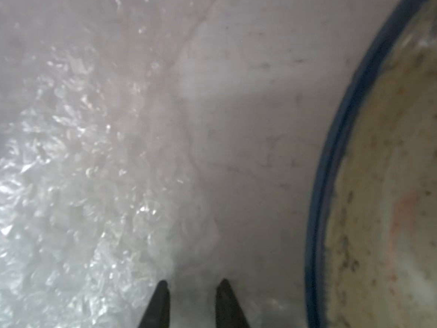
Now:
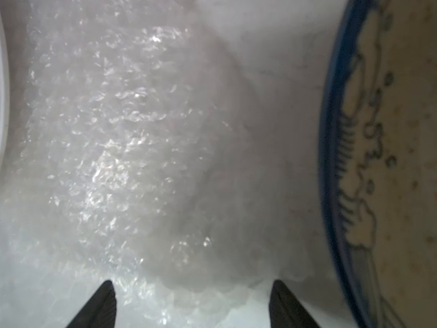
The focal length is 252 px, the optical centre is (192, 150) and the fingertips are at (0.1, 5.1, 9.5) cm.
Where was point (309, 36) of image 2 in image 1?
[271, 138]
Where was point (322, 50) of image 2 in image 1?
[284, 151]
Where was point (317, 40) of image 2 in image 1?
[278, 142]
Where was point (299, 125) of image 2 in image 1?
[265, 221]
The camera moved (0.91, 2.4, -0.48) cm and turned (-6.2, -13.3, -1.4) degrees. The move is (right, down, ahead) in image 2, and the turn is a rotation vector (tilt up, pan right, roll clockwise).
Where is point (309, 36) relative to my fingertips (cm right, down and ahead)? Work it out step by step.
In image 1: (271, 138)
Lens distortion: small
Without the rotation = (271, 138) rotated by (6.2, 13.3, 1.4) degrees = (344, 110)
Shift in y = 110 - 36 = 74 px
Pixels from centre = 110 - 150 = -40 px
Depth = (focal length * move down - pixels from centre * move ahead) / shift = (252 * 2.4 - (-40) * (-0.48)) / 74 = (604.8 - 19.2) / 74 = 585.6 / 74 = 7.9 cm
Right of the camera ~ 3.7 cm
Down from the camera ~ -3.4 cm
From the fingertips = (right, down, depth) - fingertips = (3.7, -3.4, 7.9) - (0.1, 5.1, 9.5) = (3.6, -8.5, -1.6) cm
Between the fingers? no
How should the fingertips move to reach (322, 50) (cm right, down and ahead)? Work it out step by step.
In image 1: (284, 151)
Lens distortion: small
Without the rotation = (284, 151) rotated by (6.2, 13.3, 1.4) degrees = (359, 125)
Shift in y = 125 - 50 = 75 px
Pixels from centre = 125 - 150 = -25 px
Depth = (focal length * move down - pixels from centre * move ahead) / shift = (252 * 2.4 - (-25) * (-0.48)) / 75 = (604.8 - 12) / 75 = 592.8 / 75 = 7.9 cm
Right of the camera ~ 4.1 cm
Down from the camera ~ -2.9 cm
From the fingertips = (right, down, depth) - fingertips = (4.1, -2.9, 7.9) - (0.1, 5.1, 9.5) = (4.0, -8.0, -1.6) cm
Between the fingers? no
